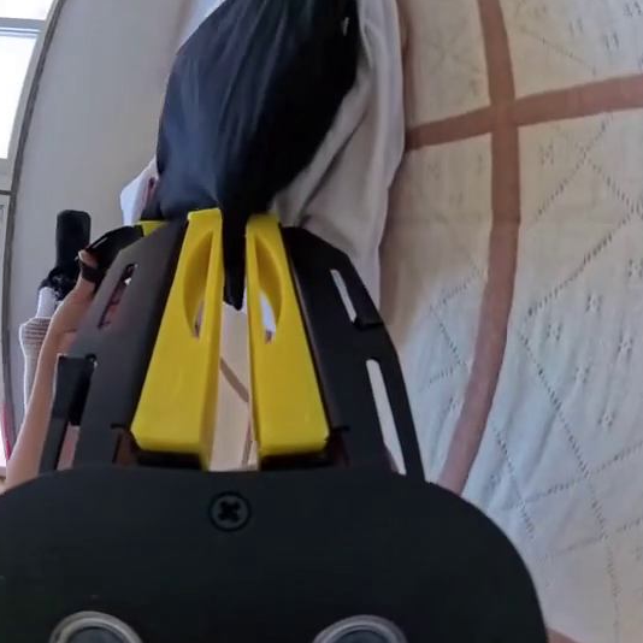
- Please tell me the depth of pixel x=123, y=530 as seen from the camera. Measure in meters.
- 0.042 meters.
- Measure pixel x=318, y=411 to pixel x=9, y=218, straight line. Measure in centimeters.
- Close to 145.9 centimeters.
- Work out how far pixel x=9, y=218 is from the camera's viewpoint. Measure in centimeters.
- I'd estimate 86.3 centimeters.
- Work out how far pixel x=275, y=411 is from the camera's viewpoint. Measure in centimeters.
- Estimated at 6.9 centimeters.
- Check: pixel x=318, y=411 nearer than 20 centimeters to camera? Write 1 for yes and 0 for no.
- 1
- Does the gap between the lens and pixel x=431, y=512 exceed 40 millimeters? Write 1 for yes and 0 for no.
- 1
